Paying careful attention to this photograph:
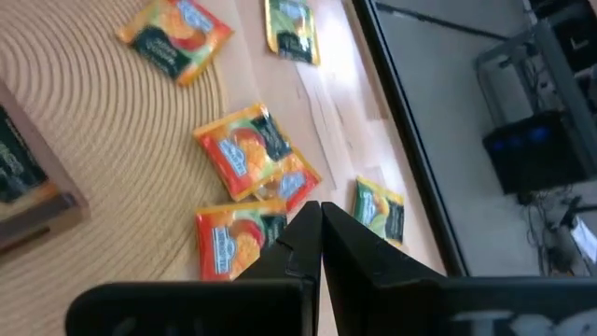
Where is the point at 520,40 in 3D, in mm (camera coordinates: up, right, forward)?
(1010, 1782, 2387)

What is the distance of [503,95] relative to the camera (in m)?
2.459

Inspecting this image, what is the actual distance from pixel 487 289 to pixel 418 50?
2289mm

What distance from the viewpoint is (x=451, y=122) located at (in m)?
1.985

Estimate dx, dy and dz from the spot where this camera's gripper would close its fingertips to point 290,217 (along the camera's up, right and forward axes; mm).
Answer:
(-25, -16, 158)

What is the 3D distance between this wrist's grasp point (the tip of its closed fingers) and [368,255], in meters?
0.042

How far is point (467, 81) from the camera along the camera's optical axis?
2294mm

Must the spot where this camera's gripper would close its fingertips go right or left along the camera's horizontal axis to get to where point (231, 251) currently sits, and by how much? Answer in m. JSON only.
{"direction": "left", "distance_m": 0.059}

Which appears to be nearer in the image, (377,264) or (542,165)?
(377,264)

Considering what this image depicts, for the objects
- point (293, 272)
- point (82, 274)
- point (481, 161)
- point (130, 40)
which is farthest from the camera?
point (481, 161)

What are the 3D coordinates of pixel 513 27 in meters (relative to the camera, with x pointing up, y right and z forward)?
(1.465, 2.267, 3.142)

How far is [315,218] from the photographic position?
89 mm

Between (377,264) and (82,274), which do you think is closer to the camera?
(377,264)

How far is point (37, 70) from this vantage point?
0.643 feet

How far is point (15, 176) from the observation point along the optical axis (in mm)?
169

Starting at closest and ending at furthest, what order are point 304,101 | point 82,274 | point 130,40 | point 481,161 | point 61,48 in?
1. point 82,274
2. point 61,48
3. point 130,40
4. point 304,101
5. point 481,161

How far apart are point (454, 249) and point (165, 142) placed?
1.119 feet

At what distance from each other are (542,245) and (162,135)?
9.116 feet

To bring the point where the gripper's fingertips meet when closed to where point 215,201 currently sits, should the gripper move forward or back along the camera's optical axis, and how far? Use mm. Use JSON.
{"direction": "forward", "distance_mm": 128}

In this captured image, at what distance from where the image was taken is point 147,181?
0.214 meters

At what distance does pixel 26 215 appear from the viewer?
0.168m

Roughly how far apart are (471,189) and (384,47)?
5.938ft

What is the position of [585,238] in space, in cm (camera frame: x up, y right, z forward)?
(-54.2, 220.7, 230.0)

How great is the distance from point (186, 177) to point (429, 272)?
0.663 feet

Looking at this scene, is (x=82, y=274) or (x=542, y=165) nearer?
(x=82, y=274)

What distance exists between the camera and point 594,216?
235.2 centimetres

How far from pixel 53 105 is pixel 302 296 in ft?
0.764
